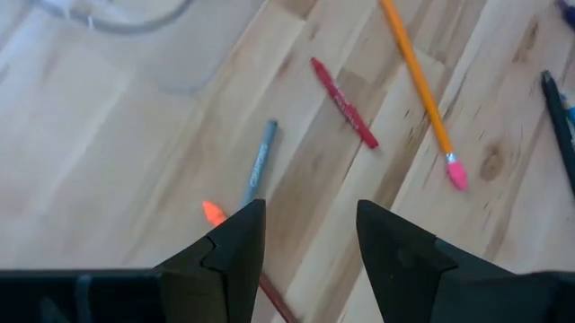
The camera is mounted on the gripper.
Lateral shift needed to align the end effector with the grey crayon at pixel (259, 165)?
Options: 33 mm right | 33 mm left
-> 33 mm left
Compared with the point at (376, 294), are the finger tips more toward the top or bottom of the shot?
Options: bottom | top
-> top
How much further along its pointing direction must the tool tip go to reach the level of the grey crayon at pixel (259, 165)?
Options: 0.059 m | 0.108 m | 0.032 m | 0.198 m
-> 0.108 m
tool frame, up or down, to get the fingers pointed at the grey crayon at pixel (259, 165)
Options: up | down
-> down
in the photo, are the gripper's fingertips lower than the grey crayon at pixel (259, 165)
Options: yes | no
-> yes
